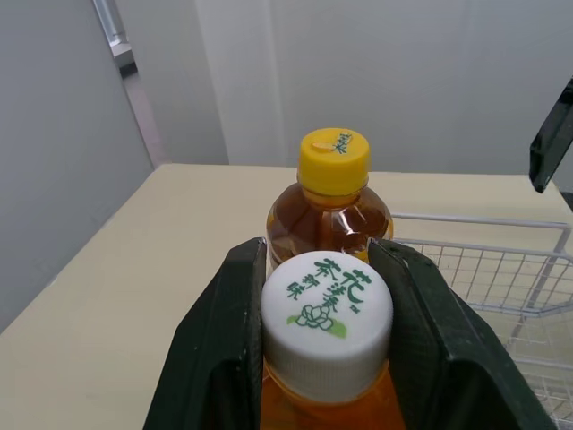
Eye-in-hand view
Which one is deeper in the image, pixel 119,73 or pixel 373,296?
pixel 119,73
Depth of pixel 208,339 from the viewer? Report lengths in inches.
roughly 2.4 inches
Estimate depth: pixel 26,317. Report lengths in inches.
roughly 19.4 inches
